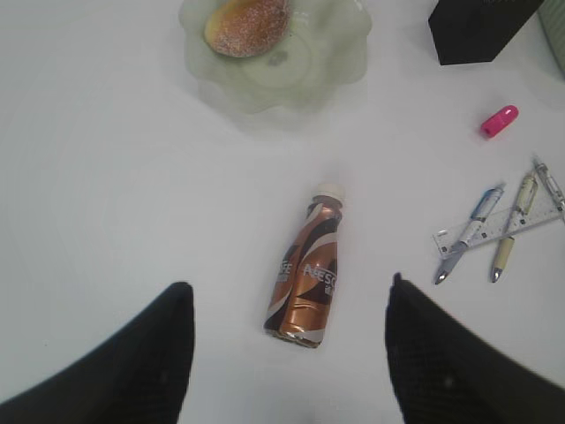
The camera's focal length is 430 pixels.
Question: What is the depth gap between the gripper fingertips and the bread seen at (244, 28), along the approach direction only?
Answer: 0.42 meters

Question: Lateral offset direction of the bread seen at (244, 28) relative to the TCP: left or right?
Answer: left

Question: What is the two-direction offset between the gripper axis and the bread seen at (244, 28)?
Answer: 0.05 meters left; 0.07 meters up

